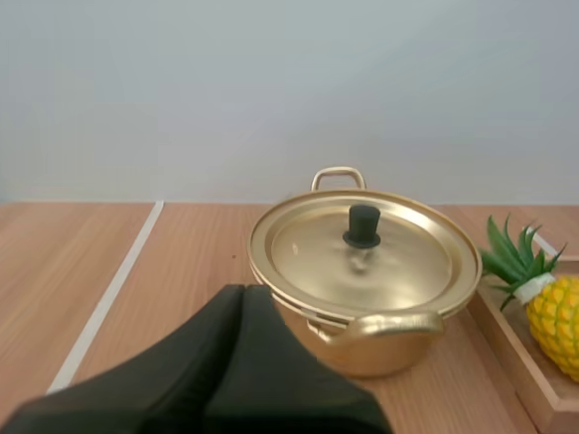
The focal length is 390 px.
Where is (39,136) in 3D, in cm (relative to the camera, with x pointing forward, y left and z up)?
(45.9, 29.9, 9.6)

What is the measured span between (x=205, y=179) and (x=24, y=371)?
28.0 cm

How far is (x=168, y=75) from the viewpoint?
0.425 meters

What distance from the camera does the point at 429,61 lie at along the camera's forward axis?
0.419 metres

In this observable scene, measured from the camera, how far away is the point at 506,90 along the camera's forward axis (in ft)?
1.434

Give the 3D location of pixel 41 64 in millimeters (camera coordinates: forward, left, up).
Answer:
(417, 271, 167)

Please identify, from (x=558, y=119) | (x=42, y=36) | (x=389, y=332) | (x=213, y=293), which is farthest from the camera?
(x=558, y=119)

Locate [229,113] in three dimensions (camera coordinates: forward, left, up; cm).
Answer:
(44.8, 6.9, 12.0)

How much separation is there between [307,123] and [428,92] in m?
0.143

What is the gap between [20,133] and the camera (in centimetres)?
45.6

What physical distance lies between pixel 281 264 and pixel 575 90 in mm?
413

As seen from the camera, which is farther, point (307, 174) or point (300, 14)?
point (307, 174)

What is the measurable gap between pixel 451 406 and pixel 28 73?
516mm

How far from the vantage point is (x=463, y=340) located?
1.018ft

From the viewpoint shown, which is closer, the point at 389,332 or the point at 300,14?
the point at 389,332

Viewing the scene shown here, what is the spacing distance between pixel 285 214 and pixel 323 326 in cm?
11.5

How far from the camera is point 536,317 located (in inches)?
10.67

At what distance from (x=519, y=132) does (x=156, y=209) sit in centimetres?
45.9

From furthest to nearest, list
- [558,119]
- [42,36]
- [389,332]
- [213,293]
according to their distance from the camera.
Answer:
[558,119] > [42,36] > [213,293] > [389,332]

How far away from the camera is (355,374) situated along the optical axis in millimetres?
270

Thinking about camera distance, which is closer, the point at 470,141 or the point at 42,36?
the point at 42,36

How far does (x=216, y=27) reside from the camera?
1.311 ft

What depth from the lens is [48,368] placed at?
0.909 ft
